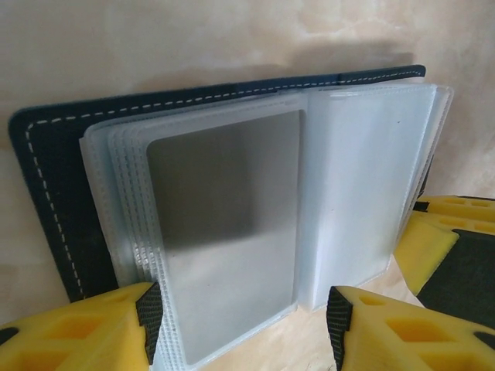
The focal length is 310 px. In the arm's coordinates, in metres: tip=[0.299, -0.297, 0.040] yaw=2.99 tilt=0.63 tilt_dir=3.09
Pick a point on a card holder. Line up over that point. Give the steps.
Card holder: pixel (46, 194)
Spot straight below the gripper: (223, 277)
Gap right in the image ≈ -0.043 m
Gap up in the image ≈ 0.038 m
Image right, in the arm's axes = (cos(yaw), sin(yaw)) = (cos(2.99), sin(2.99)) = (-0.989, 0.151)
Image up, in the arm's axes = (-sin(yaw), cos(yaw)) = (-0.151, -0.989)
Move = gap right * image right + gap up * image up = -0.043 * (-0.989, 0.151) + 0.038 * (-0.151, -0.989) = (0.037, -0.044) m
Goal = tip + move = (0.299, -0.297) + (0.037, -0.044) = (0.336, -0.341) m
Distance to move = sqrt(0.037^2 + (-0.044)^2) = 0.057 m
Lined up before moving (within 0.02 m)? 0.057 >= 0.02, so no
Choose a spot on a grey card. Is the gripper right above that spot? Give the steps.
Grey card: pixel (225, 233)
Spot straight below the gripper: (223, 277)
Gap right in the image ≈ 0.001 m
Gap up in the image ≈ 0.017 m
Image right, in the arm's axes = (cos(yaw), sin(yaw)) = (cos(2.99), sin(2.99)) = (-0.989, 0.151)
Image up, in the arm's axes = (-sin(yaw), cos(yaw)) = (-0.151, -0.989)
Move = gap right * image right + gap up * image up = 0.001 * (-0.989, 0.151) + 0.017 * (-0.151, -0.989) = (-0.004, -0.017) m
Goal = tip + move = (0.299, -0.297) + (-0.004, -0.017) = (0.295, -0.314) m
Distance to move = sqrt((-0.004)^2 + (-0.017)^2) = 0.017 m
Lined up (within 0.02 m)? 0.017 < 0.02, so yes
